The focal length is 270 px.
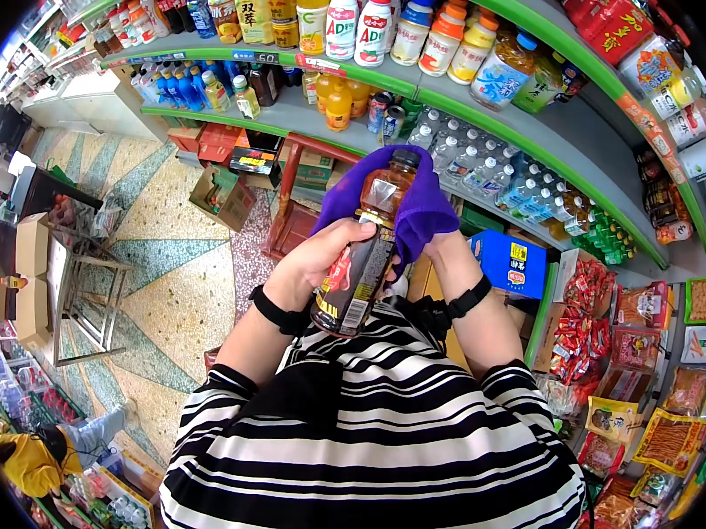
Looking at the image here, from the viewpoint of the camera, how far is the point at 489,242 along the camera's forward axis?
79.4 centimetres

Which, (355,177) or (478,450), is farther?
(355,177)

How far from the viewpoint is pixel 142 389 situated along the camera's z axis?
1106 mm

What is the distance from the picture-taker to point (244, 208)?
1243 mm

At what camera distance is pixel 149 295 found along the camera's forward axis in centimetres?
119.6

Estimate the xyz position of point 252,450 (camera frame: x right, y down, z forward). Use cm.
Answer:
(-8.6, 16.0, 18.2)

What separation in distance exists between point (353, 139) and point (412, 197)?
709 millimetres

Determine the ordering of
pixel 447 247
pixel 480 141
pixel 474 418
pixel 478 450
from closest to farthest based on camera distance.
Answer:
pixel 478 450, pixel 474 418, pixel 447 247, pixel 480 141

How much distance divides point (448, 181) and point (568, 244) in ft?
1.942

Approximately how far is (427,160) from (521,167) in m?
0.691

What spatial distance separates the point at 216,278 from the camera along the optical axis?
1282 millimetres

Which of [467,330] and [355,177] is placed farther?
[467,330]

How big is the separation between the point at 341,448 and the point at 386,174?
26.8 centimetres

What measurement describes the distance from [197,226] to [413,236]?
1370 millimetres

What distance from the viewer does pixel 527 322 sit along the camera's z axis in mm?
1078

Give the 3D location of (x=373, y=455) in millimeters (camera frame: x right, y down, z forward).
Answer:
(16, 155, 180)

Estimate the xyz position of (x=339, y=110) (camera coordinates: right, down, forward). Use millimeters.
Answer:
(-40, -471, 735)

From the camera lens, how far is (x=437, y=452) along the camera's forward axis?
0.178 metres

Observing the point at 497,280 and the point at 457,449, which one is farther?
the point at 497,280

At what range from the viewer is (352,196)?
306 mm

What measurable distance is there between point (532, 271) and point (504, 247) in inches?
5.81

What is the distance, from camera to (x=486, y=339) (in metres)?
0.330

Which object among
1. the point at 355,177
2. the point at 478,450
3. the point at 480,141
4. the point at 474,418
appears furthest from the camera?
the point at 480,141
